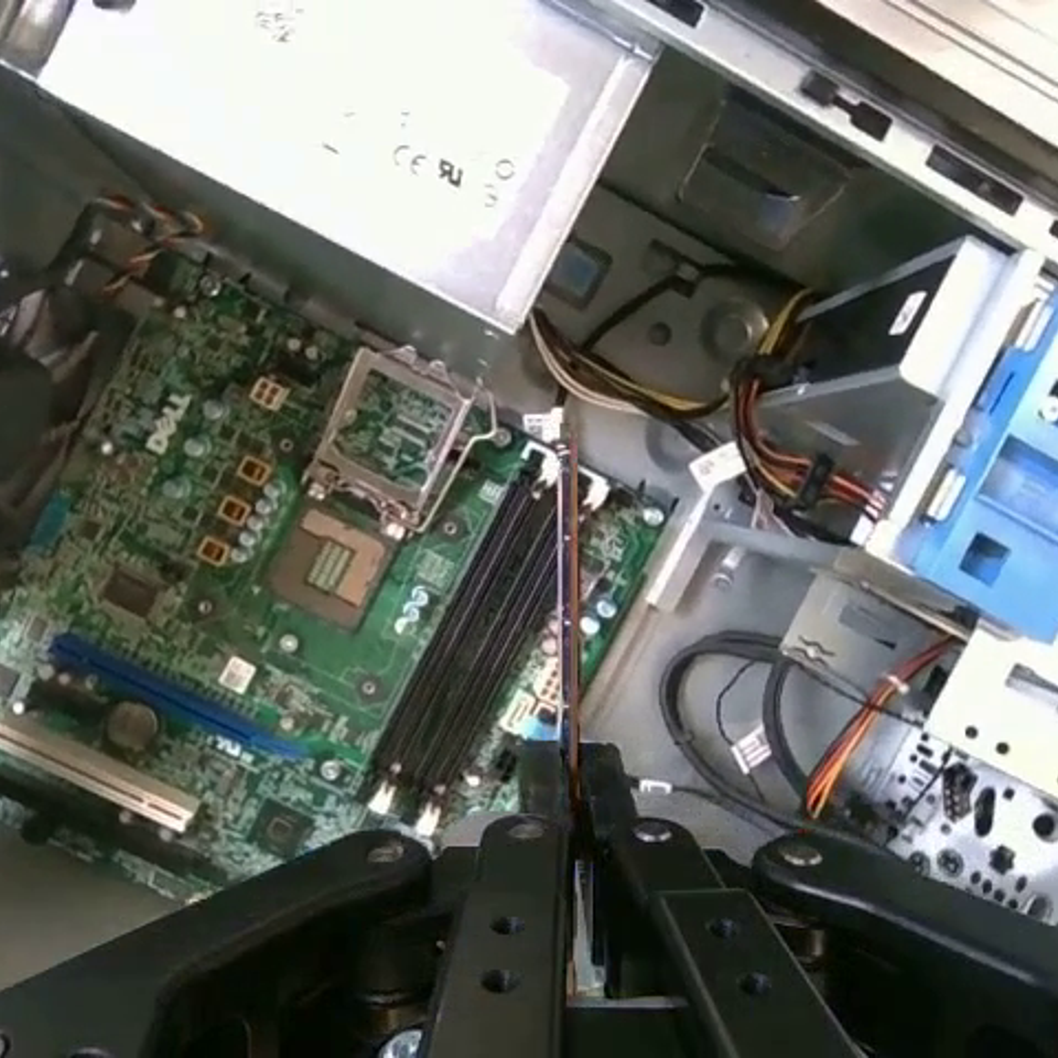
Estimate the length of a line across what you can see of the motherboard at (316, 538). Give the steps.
Physical size ≈ 24.7 cm
Edges: (154, 886), (404, 351)
Size in the image = √((404 - 154)² + (886 - 351)²) = 591 px
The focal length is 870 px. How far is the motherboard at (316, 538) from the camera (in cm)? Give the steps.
Distance from the camera = focal length · physical size / size in the image = 870 · 24.7 / 591 = 36.4 cm
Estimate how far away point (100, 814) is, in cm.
35.5
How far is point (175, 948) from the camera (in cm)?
8.7
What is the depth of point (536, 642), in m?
0.364
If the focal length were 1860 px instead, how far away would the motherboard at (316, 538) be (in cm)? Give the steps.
Distance from the camera = focal length · physical size / size in the image = 1860 · 24.7 / 591 = 77.7 cm
